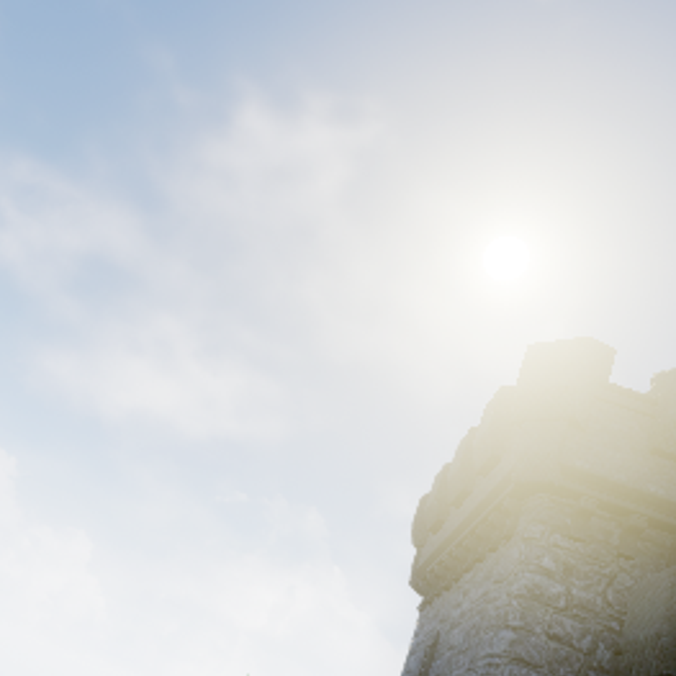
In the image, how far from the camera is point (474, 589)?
62.2 feet

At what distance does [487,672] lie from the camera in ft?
50.3

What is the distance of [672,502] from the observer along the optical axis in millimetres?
16758

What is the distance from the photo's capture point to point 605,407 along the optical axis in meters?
17.7

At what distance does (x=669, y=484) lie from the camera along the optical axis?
17.0 metres

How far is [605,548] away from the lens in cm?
1662

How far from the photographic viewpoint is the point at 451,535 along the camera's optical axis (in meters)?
21.9

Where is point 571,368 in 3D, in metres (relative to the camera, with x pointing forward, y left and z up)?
(17.50, -4.60, -0.86)

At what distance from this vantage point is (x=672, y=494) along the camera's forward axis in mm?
16885

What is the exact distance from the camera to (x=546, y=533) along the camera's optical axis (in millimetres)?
16628
